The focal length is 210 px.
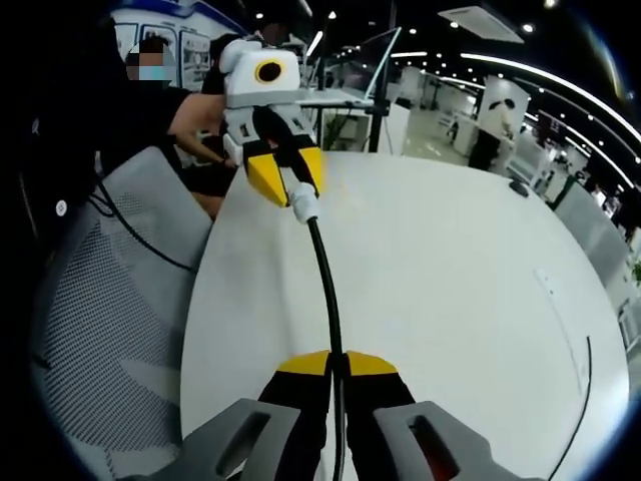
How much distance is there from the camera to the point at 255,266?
254mm

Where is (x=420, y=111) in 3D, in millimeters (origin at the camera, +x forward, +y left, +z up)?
(4157, -2294, 3447)

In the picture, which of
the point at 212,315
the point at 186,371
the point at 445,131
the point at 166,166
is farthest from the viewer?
the point at 445,131

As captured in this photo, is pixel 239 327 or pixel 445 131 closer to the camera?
pixel 239 327

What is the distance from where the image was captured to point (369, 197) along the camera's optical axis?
379mm

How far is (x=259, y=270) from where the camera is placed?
0.25 meters

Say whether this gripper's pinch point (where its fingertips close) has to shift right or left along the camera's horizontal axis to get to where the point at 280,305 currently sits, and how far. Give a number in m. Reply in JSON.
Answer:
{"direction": "left", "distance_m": 0.056}

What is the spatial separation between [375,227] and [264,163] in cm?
20.9

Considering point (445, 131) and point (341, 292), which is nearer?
point (341, 292)

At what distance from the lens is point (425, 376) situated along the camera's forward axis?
168mm

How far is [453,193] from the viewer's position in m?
0.43

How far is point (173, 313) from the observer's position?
0.20 meters

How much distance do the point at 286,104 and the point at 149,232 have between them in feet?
0.73

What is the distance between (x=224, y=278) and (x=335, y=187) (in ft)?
0.85

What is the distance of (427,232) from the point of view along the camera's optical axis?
0.32m

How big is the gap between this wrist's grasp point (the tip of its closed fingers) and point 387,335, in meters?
0.10

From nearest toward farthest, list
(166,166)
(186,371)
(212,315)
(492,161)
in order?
(186,371), (212,315), (166,166), (492,161)

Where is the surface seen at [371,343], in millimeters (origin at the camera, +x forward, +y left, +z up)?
(195, -42, -94)

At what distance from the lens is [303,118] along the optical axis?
0.19 metres

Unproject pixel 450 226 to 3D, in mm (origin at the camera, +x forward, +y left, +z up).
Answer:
(339, -220, 40)

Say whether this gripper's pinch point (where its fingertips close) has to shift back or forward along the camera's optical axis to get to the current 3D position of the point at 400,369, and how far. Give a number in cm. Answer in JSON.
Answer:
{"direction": "forward", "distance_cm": 4.9}

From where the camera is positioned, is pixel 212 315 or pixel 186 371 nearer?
pixel 186 371

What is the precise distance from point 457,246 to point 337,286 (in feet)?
0.71

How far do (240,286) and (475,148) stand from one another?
12.273ft

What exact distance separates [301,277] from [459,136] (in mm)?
4057

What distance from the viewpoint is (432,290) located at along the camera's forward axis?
243 mm

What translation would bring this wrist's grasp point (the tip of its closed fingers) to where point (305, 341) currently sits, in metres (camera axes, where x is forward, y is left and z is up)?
(0.068, 0.026, -0.029)
